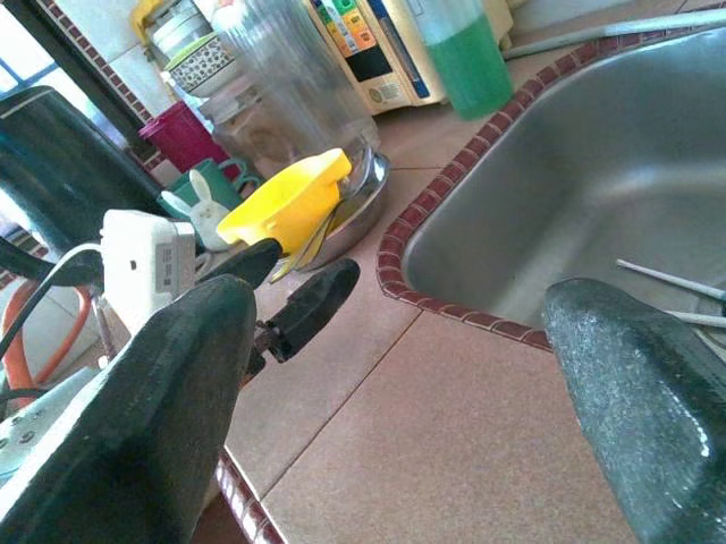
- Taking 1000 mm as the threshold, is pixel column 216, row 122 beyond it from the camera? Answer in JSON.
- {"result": false}
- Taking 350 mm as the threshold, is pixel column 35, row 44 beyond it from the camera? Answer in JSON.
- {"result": true}
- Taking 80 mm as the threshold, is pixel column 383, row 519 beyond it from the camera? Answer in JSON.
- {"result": true}
